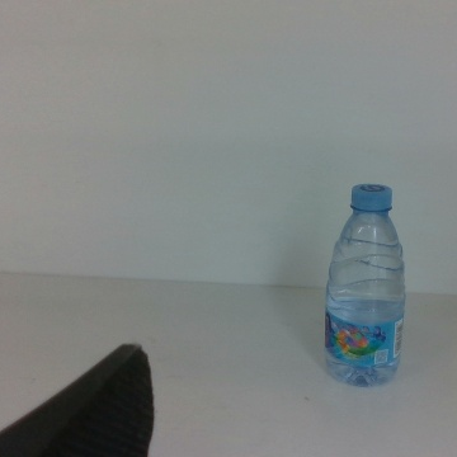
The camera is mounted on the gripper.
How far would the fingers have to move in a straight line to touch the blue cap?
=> approx 13.0 inches
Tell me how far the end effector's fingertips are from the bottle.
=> My estimate: 13.5 inches.
